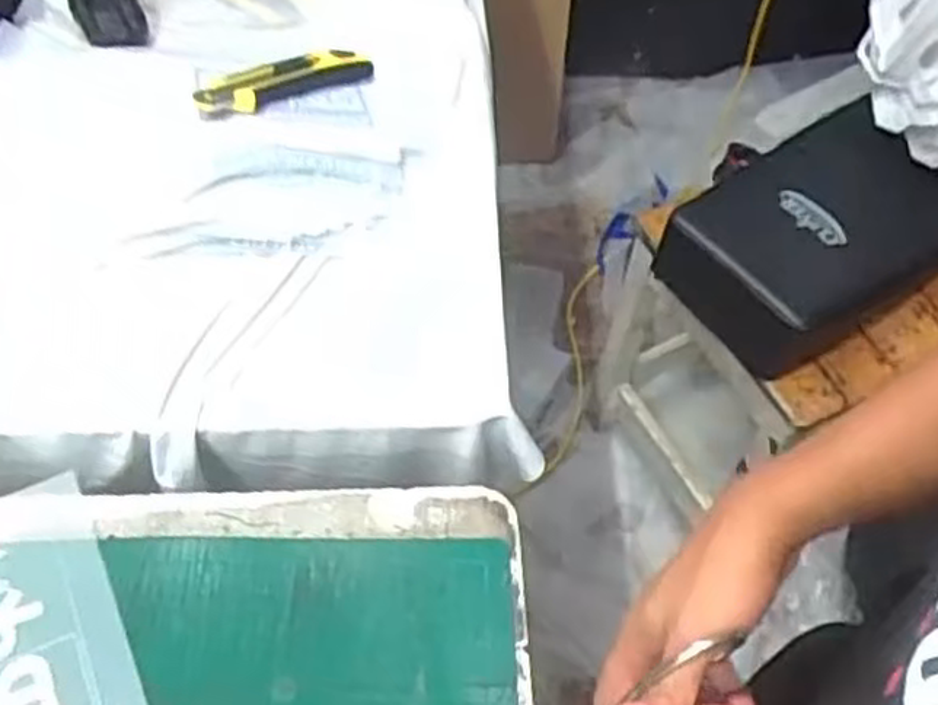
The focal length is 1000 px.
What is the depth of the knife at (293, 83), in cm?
77.0
